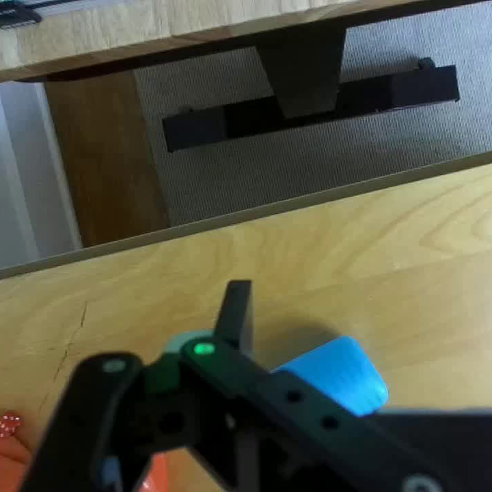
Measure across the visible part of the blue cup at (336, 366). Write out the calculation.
Actual size ≈ 6.5 cm
Endpoints: (307, 351), (388, 395)
Apparent size = sqrt((388 - 307)^2 + (395 - 351)^2) = 92 px
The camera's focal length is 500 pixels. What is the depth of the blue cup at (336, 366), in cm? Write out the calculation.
Distance from the camera = focal length * actual size / apparent size = 500 * 6.5 / 92 = 35.3 cm
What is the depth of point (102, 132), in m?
1.209
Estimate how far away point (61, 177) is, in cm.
121.7
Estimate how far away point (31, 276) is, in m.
0.422
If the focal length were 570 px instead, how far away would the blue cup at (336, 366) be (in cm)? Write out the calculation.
Distance from the camera = focal length * actual size / apparent size = 570 * 6.5 / 92 = 40.3 cm
